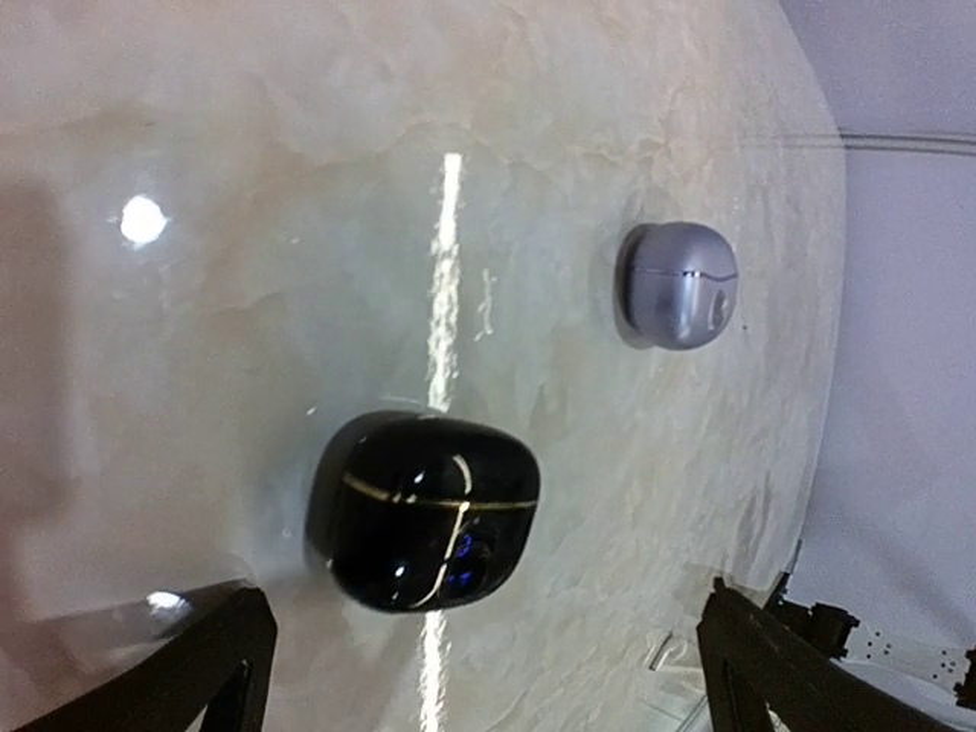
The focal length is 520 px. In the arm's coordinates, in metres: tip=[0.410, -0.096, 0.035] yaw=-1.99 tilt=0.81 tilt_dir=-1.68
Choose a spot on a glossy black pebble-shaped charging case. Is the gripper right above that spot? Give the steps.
Glossy black pebble-shaped charging case: pixel (438, 491)
Where the gripper would land: (435, 595)
Gap right in the image: about 0.002 m
Gap up in the image: about 0.025 m
Image right, in the arm's axes = (cos(yaw), sin(yaw)) = (cos(-1.99), sin(-1.99)) = (-0.407, -0.913)
Image up, in the arm's axes = (-sin(yaw), cos(yaw)) = (0.913, -0.407)
Move = gap right * image right + gap up * image up = 0.002 * (-0.407, -0.913) + 0.025 * (0.913, -0.407) = (0.022, -0.012) m
Target = tip + move = (0.410, -0.096) + (0.022, -0.012) = (0.432, -0.108) m
Distance to move = sqrt(0.022^2 + (-0.012)^2) = 0.025 m
Lined up (within 0.02 m)? 0.025 >= 0.02, so no
